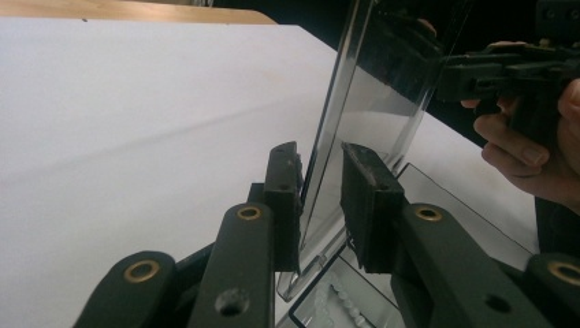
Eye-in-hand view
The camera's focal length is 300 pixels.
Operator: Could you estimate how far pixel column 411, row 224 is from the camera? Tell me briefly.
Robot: The depth is 6.7 cm.
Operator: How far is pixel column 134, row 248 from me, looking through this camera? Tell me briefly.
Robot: The camera is 15.6 cm from pixel column 134, row 248.
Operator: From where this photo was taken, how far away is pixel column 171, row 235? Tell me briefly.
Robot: Its depth is about 16.9 cm.
